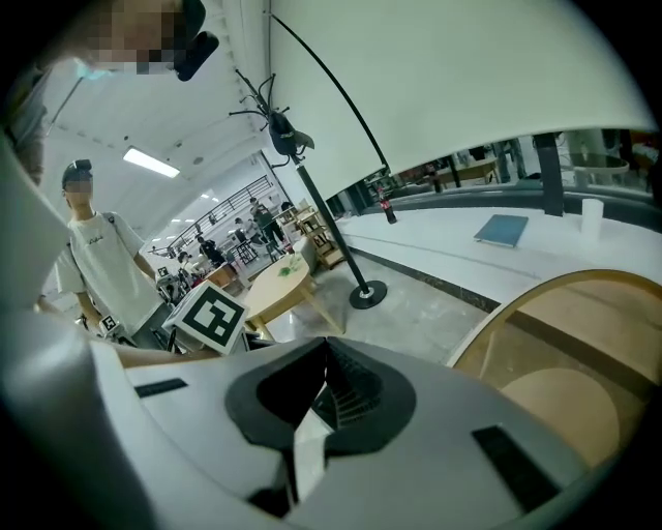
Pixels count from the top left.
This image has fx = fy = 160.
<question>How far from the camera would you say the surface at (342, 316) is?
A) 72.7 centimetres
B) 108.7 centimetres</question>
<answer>B</answer>
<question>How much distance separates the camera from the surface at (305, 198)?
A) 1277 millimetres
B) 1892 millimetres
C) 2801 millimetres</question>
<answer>C</answer>
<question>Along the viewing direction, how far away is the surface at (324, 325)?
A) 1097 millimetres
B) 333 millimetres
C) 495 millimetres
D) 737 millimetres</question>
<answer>A</answer>
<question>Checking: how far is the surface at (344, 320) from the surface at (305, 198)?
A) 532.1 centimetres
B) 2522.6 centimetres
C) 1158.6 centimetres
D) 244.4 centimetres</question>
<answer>D</answer>
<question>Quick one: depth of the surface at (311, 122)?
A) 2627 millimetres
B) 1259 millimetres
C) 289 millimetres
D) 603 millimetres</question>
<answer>B</answer>
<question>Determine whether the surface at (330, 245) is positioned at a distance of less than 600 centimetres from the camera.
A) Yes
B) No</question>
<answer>A</answer>
